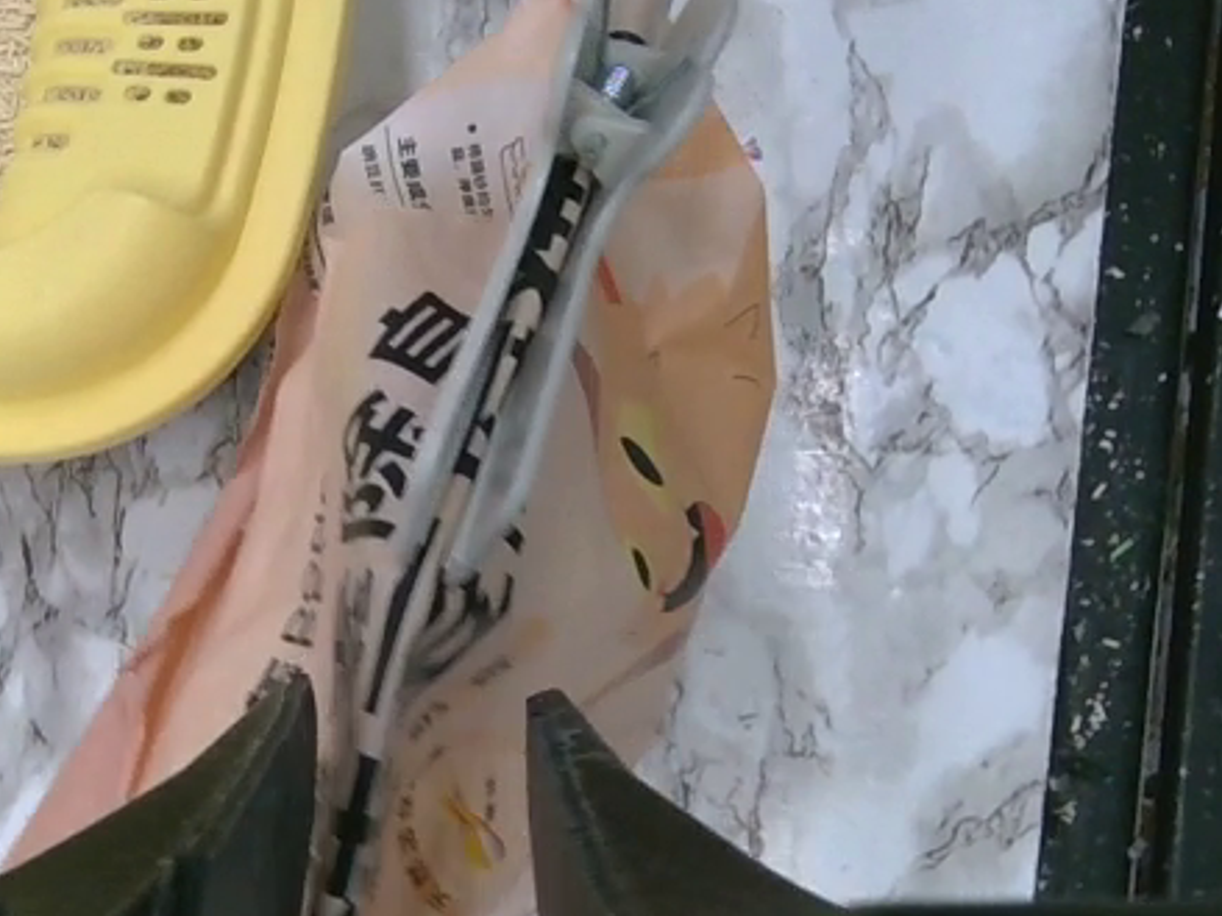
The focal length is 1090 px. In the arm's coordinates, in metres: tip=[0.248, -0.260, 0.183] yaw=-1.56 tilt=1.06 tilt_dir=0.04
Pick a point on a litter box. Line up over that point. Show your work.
Litter box: at (160, 185)
Where the gripper would land: (420, 718)
Gap right in the picture ≈ -0.063 m
Gap up in the picture ≈ 0.119 m
Picture right, in the arm's axes = (cos(yaw), sin(yaw)) = (cos(-1.56), sin(-1.56)) = (0.011, -1.000)
Picture up, in the arm's axes = (-sin(yaw), cos(yaw)) = (1.000, 0.011)
Move = gap right × picture right + gap up × picture up = -0.063 × (0.011, -1.000) + 0.119 × (1.000, 0.011) = (0.118, 0.064) m
Target = tip + move = (0.248, -0.260) + (0.118, 0.064) = (0.366, -0.196) m
Distance to move = √(0.118² + 0.064²) = 0.134 m
Already lined up (within 0.02 m)? 0.134 ≥ 0.02, so no
